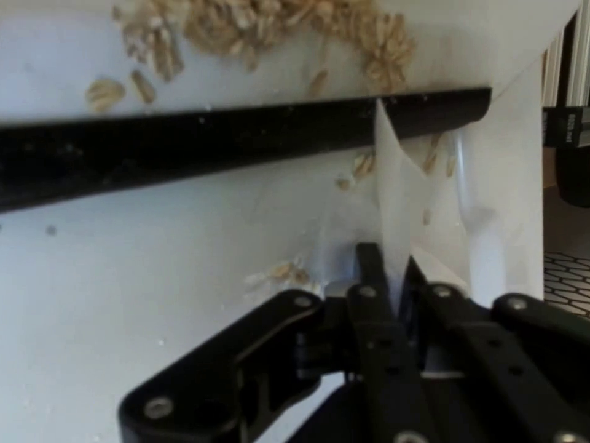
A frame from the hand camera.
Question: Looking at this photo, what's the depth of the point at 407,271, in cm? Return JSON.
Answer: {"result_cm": 14.4}

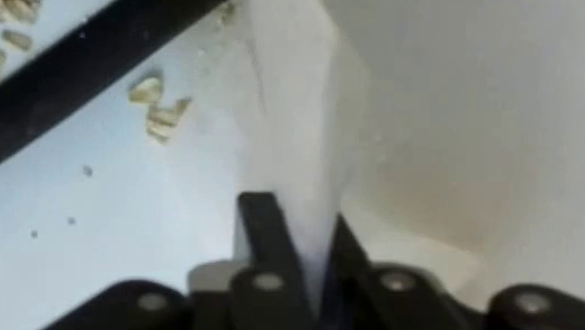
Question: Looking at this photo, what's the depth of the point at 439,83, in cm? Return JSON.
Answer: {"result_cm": 23.2}

